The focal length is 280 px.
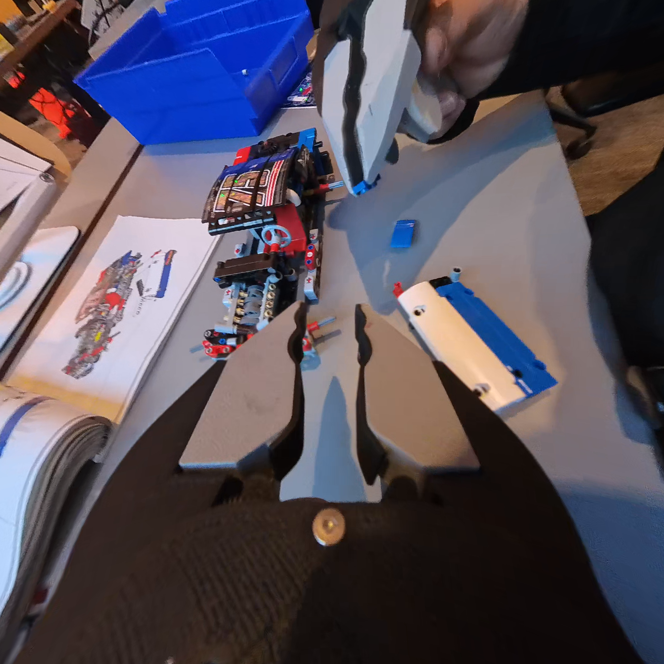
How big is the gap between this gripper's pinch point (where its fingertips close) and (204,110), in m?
0.408

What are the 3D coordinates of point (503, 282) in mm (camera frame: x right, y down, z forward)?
(126, -36, 205)

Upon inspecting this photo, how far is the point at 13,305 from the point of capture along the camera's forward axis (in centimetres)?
38.0

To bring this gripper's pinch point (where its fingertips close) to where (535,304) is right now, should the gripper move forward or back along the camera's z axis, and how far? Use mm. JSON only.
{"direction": "forward", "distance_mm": 39}

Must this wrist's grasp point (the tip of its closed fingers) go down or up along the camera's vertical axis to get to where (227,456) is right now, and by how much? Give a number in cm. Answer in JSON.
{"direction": "down", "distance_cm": 4.4}

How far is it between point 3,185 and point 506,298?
0.548 metres

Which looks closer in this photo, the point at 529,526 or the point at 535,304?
the point at 529,526

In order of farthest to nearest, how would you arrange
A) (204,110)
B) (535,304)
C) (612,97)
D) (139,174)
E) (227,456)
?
(139,174) > (204,110) > (612,97) > (535,304) > (227,456)

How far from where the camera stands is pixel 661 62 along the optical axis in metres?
0.261

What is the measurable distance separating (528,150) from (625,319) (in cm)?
17.9

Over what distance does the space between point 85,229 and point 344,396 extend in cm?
48.8

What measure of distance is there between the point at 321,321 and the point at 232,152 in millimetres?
336

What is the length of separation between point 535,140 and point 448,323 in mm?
212

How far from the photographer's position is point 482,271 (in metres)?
0.213

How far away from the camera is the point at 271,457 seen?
68 mm

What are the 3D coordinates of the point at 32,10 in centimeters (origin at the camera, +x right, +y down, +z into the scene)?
(-252.4, -271.0, 234.6)

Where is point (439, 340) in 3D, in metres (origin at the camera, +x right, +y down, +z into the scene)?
(0.069, 0.005, 0.180)

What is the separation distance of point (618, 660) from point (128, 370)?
32.7cm

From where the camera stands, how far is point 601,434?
0.152 metres

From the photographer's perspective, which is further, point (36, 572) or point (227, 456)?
point (36, 572)

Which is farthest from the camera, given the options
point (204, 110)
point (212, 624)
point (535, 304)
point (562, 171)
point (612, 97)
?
point (204, 110)

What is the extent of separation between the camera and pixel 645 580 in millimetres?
126

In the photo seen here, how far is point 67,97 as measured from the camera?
180.5 centimetres

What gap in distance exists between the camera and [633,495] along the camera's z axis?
0.139 m

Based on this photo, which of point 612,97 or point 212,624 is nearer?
point 212,624

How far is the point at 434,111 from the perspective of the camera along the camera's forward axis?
16.8 centimetres

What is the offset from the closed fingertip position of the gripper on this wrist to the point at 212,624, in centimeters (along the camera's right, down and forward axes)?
(-1.7, 5.6, -11.3)
